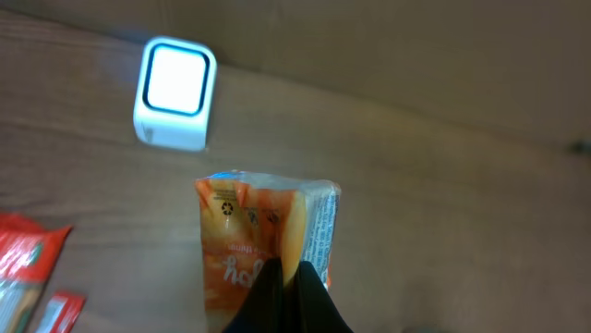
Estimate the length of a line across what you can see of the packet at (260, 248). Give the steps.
Actual size ≈ 4.5 cm
Edge pixels: (202, 253), (330, 243)
Size in the image = √((330 − 202)² + (253 − 243)²) = 128 px
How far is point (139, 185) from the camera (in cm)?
39.6
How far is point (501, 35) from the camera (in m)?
0.38
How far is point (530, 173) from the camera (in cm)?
57.7
